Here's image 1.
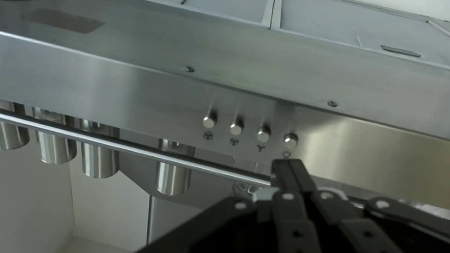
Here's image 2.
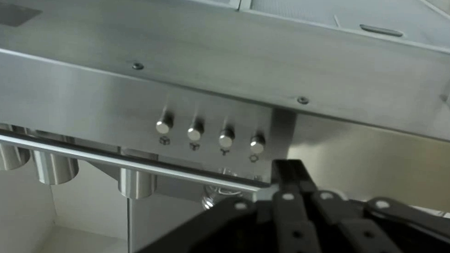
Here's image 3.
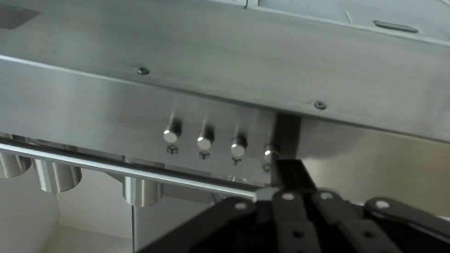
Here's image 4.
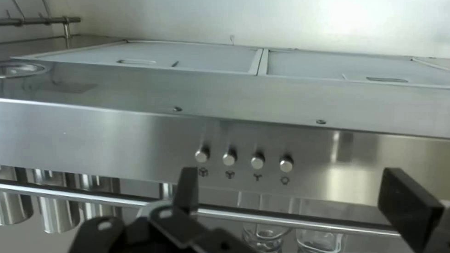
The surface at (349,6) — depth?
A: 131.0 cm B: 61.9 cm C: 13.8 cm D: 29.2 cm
B: 61.9 cm

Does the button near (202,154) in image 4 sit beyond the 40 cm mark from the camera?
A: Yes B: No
B: No

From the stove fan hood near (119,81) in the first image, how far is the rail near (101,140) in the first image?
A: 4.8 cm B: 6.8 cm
B: 6.8 cm

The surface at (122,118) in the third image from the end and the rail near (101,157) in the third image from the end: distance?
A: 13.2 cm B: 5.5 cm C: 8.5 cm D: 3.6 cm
B: 5.5 cm

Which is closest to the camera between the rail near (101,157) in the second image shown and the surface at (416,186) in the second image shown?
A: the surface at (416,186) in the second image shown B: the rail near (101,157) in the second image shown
A: the surface at (416,186) in the second image shown

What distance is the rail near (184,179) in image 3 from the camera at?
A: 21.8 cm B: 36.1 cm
A: 21.8 cm

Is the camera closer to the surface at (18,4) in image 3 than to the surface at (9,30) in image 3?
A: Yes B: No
B: No

